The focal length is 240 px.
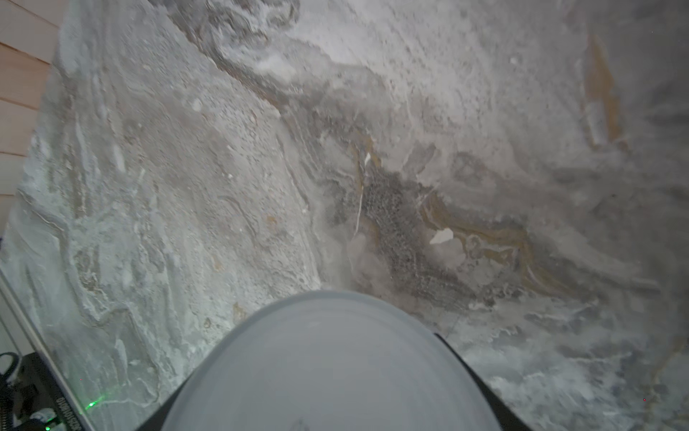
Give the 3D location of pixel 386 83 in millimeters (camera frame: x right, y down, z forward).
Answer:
(37, -75, 150)

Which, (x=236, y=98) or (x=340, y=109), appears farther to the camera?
(x=236, y=98)

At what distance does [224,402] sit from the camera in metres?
0.06

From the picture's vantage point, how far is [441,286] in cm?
13.6

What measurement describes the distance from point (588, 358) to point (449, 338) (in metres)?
0.06

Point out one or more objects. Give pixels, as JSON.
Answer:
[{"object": "silver-topped tin", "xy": [327, 365]}]

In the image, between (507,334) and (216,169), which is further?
(216,169)

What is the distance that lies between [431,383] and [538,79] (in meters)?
0.14

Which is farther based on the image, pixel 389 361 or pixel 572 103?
pixel 572 103

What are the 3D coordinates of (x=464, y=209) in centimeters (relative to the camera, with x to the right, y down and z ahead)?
(7.6, -0.1, 13.3)

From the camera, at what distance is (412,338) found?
0.238ft

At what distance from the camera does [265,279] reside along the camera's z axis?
0.18 metres

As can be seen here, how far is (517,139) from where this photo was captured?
12.5cm

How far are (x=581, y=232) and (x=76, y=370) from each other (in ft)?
1.48

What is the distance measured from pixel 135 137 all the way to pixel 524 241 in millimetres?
323

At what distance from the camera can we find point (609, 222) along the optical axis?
0.366 ft

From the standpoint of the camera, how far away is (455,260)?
13.4 cm

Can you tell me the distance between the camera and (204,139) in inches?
8.04
